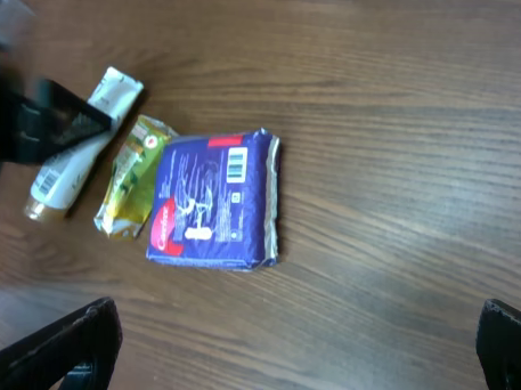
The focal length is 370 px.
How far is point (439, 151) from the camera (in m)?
0.337
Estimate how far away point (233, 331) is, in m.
0.383
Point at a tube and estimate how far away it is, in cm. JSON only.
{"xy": [57, 184], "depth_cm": 43.7}
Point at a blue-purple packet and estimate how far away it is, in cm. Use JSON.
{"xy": [214, 201], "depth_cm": 34.3}
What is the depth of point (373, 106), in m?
0.364
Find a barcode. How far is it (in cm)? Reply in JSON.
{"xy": [237, 152], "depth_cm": 34.4}
